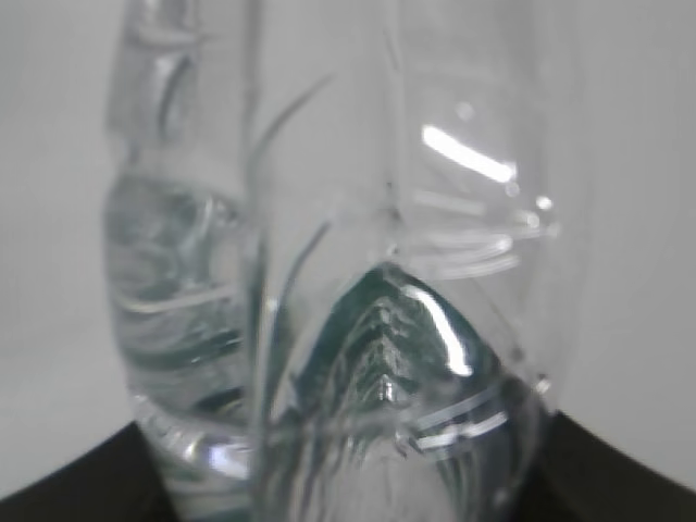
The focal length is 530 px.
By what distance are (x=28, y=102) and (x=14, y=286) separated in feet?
0.257

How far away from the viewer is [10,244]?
0.226 metres

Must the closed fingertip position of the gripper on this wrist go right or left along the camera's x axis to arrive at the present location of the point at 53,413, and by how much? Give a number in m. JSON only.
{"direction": "left", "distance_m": 0.142}

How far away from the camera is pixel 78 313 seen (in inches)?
10.52

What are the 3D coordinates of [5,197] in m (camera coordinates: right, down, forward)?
(-0.142, -0.018, 0.222)

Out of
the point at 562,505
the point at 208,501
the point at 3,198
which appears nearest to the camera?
the point at 562,505

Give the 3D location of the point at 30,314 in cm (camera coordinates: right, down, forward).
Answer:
(-14.3, 3.3, 24.0)

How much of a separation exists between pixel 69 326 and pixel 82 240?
0.042m

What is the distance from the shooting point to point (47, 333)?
25.0 centimetres

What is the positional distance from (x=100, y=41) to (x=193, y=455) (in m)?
0.239

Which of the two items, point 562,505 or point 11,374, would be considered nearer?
point 562,505

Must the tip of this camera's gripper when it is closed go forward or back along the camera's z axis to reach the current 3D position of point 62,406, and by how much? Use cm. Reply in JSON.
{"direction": "forward", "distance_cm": 14.3}

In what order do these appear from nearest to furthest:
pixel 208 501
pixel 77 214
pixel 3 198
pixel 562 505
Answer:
pixel 562 505, pixel 208 501, pixel 3 198, pixel 77 214

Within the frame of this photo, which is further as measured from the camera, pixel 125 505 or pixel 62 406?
pixel 62 406

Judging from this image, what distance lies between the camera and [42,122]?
235mm

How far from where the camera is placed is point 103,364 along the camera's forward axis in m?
0.288

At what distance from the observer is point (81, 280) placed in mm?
266

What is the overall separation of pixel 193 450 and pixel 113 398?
250 mm

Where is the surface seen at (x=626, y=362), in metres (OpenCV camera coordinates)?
(0.164, 0.072, 0.319)

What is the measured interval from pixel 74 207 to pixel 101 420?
0.119 m

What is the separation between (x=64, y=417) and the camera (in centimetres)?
26.6

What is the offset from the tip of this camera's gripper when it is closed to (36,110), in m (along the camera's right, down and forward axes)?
(-0.133, -0.082, 0.109)

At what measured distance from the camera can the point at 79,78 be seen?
25.0cm

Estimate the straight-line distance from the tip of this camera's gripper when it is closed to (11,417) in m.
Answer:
0.194

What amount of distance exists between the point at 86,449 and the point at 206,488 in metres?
0.237

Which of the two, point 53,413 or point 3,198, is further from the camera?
point 53,413

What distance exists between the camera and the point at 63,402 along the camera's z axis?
265mm
